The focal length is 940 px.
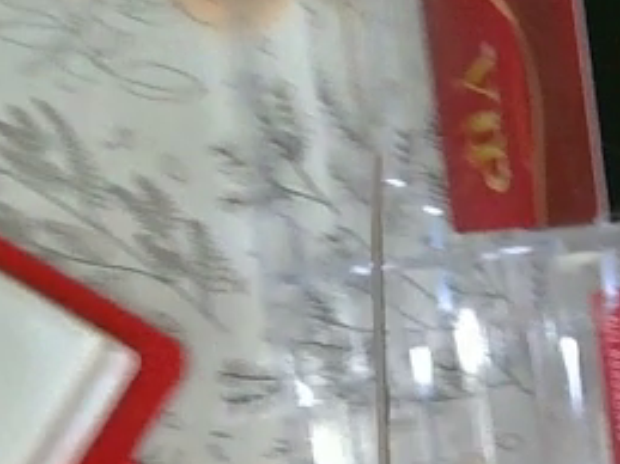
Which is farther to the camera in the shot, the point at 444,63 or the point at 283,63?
the point at 283,63

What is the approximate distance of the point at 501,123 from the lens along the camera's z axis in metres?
0.19

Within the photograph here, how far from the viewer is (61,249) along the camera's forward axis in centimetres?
22.4

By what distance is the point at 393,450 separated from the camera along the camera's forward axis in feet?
0.77

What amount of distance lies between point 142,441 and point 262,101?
0.286 feet

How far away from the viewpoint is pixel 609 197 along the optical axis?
17.5 centimetres

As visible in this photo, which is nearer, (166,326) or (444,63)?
(444,63)

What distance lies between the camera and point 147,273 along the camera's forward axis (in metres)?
0.23

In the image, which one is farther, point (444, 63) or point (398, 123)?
point (398, 123)

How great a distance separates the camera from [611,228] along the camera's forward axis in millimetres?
174

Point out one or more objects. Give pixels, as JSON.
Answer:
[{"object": "clear tray", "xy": [491, 328]}]

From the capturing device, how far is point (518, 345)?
0.24 m

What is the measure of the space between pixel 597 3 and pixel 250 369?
117 mm

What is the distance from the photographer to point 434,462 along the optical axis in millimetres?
237

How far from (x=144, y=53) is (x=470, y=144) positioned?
8.1 cm

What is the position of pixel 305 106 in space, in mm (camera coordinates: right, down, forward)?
(-1, -30, 233)

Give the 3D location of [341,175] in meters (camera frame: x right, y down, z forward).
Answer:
(0.008, -0.014, 0.234)

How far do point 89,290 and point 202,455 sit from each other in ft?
0.16
